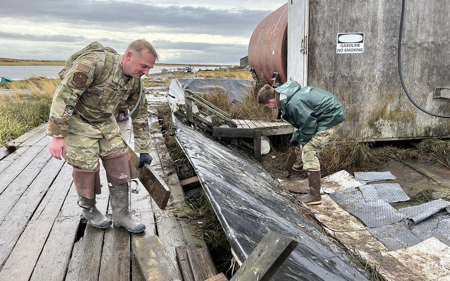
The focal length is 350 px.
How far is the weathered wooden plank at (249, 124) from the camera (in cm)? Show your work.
Edges: (240, 120), (256, 128)
True size ≈ 36.3 cm
Size in pixels = √((256 − 240)² + (128 − 120)²) = 18 px
Depth = focal length × true size / size in pixels = 350 × 36.3 / 18 = 705.8 cm
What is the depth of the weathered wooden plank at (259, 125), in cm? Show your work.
Edges: (251, 120), (265, 128)
True size ≈ 31.1 cm
Size in pixels = √((265 − 251)² + (128 − 120)²) = 16 px
Depth = focal length × true size / size in pixels = 350 × 31.1 / 16 = 680.3 cm
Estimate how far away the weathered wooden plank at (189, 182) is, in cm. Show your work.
Edges: (181, 185), (199, 179)
True size ≈ 23.9 cm
Size in pixels = √((199 − 181)² + (185 − 179)²) = 19 px
Depth = focal length × true size / size in pixels = 350 × 23.9 / 19 = 440.3 cm
